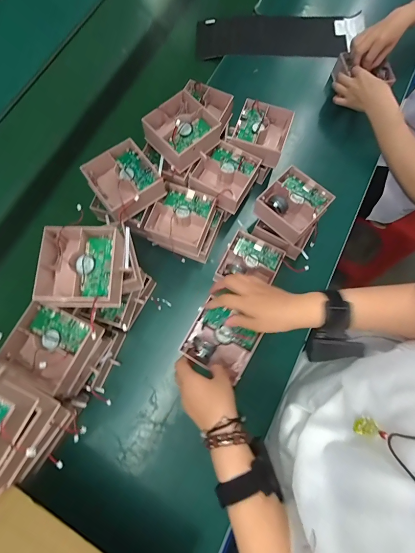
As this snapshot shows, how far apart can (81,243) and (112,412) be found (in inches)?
12.34

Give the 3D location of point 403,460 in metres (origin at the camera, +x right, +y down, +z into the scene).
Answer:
(0.144, 0.135, 0.228)

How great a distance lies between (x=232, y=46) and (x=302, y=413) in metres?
0.888

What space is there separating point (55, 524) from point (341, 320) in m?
0.443

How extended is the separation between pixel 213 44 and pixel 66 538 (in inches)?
41.17

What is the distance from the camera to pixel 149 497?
50.6 centimetres

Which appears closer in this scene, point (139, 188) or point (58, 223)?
point (139, 188)

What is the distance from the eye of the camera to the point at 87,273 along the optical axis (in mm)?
388

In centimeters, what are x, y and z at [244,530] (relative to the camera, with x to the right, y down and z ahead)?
(3.7, 26.0, 31.4)

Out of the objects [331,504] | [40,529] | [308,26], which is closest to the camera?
[331,504]

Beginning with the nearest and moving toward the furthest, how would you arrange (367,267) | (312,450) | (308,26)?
(312,450), (308,26), (367,267)

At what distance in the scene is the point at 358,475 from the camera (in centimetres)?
25.4

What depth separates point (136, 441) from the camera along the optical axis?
51.0cm

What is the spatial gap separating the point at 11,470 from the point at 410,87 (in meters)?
1.569

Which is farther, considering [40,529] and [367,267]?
[367,267]

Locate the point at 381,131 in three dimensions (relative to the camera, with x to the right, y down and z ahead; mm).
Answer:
(350, -294, 591)

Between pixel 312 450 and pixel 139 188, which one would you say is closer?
pixel 312 450

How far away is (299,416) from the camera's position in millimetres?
413

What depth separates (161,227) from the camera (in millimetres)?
537

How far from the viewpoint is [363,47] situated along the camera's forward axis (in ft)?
2.006

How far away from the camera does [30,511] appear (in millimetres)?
371

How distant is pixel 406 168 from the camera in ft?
1.944

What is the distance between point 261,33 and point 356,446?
36.50 inches
